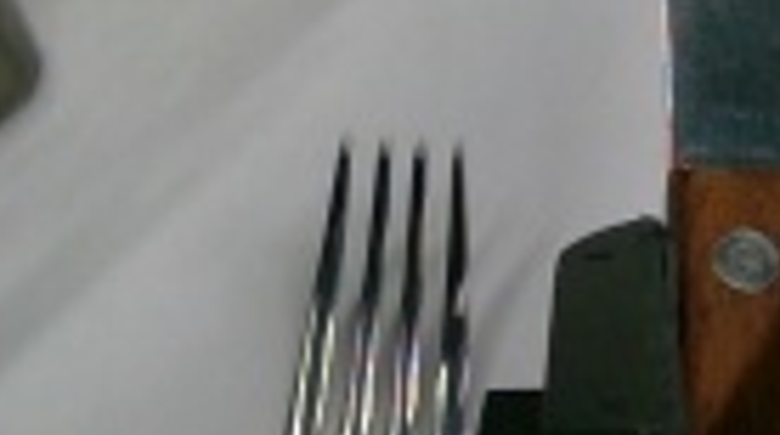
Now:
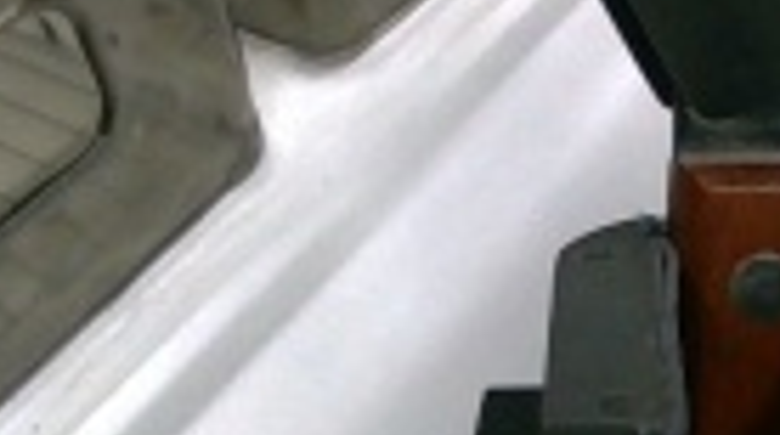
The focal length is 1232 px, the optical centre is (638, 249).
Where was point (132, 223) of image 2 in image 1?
out of view
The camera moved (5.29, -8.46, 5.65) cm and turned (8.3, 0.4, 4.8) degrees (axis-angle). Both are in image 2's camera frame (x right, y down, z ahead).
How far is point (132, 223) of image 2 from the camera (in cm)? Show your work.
In image 1: out of view, so can't triangulate
Depth by eye ≈ 21.5 cm
